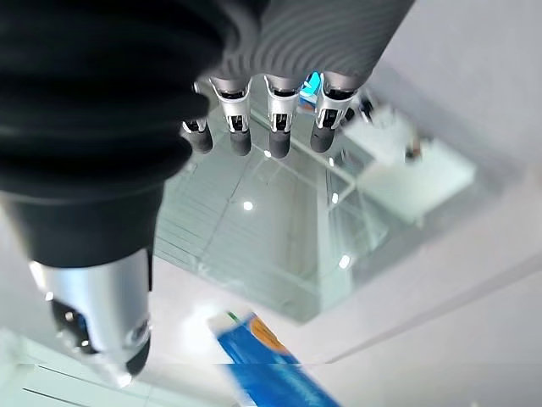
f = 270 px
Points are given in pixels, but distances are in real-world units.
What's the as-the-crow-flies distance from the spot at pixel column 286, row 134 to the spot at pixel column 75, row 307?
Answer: Approximately 16.4 cm.
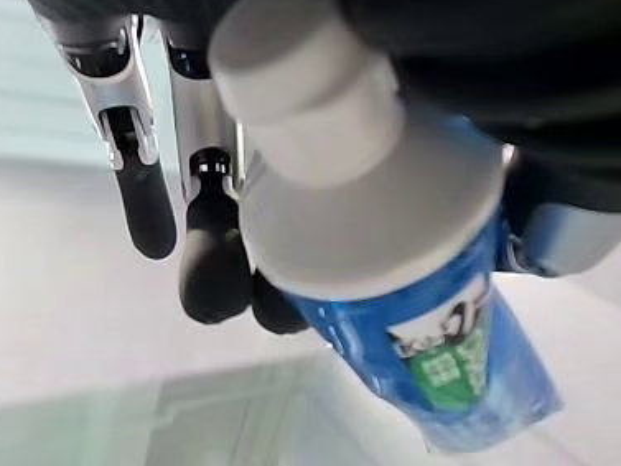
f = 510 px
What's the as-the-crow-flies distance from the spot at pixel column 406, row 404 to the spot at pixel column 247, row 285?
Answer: Approximately 5.3 cm.
